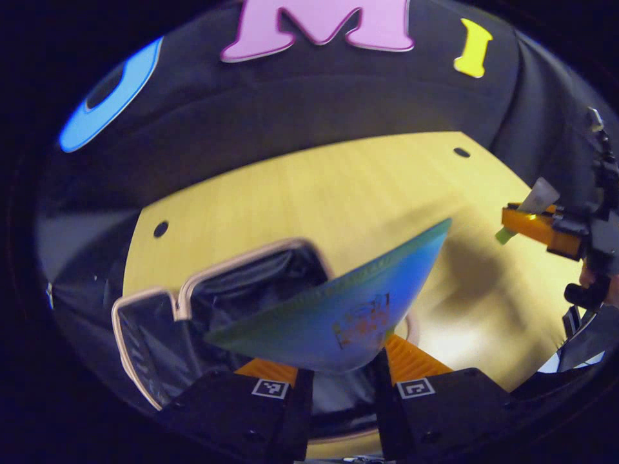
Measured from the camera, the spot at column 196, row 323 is 237 millimeters away.
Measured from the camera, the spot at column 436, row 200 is 353 millimeters away.
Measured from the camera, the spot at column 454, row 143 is 479 millimeters away.
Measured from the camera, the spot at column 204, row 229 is 370 millimeters away.
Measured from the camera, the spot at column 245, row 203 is 398 millimeters away.
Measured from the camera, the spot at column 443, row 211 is 336 millimeters away.
